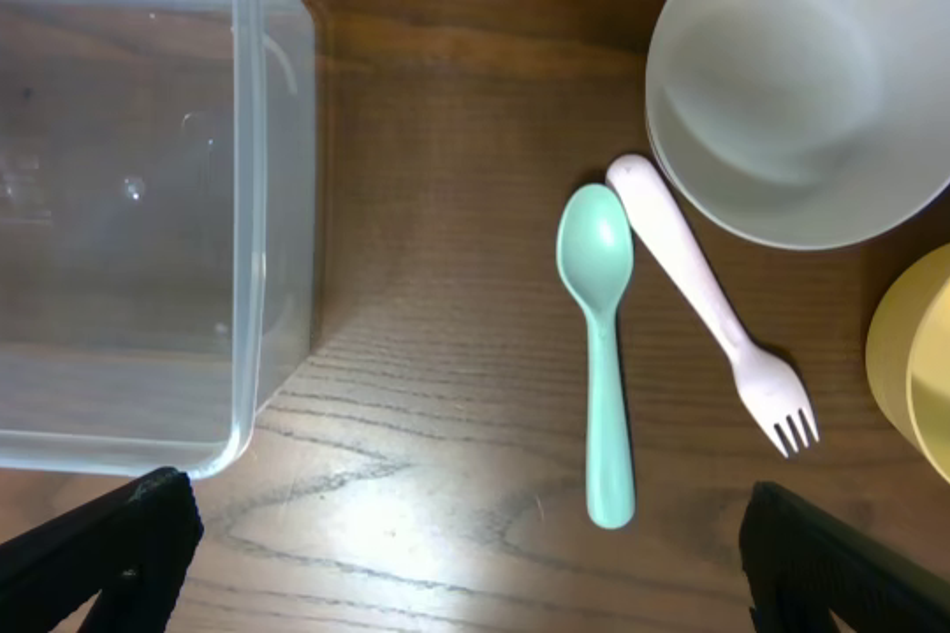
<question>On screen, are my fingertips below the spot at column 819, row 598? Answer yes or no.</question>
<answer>No.</answer>
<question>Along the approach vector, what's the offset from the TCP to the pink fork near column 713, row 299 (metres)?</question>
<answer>0.164 metres in the pointing direction.</answer>
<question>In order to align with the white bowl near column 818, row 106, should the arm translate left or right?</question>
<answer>Pretty sure it's right.</answer>
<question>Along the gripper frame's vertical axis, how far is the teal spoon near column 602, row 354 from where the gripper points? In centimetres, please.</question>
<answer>The up/down move of the end effector in its own frame that lines it up with the teal spoon near column 602, row 354 is 5.4 centimetres down.</answer>
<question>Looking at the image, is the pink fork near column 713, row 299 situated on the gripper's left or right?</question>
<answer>Confirmed: right.</answer>
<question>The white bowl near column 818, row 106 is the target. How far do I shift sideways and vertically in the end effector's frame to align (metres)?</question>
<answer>It's 0.151 metres to the right and 0.052 metres up.</answer>
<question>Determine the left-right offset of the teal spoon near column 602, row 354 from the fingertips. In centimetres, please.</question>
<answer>Approximately 6.4 centimetres to the right.</answer>
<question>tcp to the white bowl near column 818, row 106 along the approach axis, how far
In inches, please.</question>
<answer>Roughly 7.3 inches.</answer>
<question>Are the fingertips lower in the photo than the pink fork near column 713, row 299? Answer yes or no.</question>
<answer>Yes.</answer>
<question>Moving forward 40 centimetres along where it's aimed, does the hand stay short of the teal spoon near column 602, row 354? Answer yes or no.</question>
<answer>No</answer>
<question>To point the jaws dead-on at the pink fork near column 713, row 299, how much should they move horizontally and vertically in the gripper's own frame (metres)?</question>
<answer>To line the gripper up with the pink fork near column 713, row 299 in its own frame, it should move 0.112 metres to the right and 0.029 metres down.</answer>
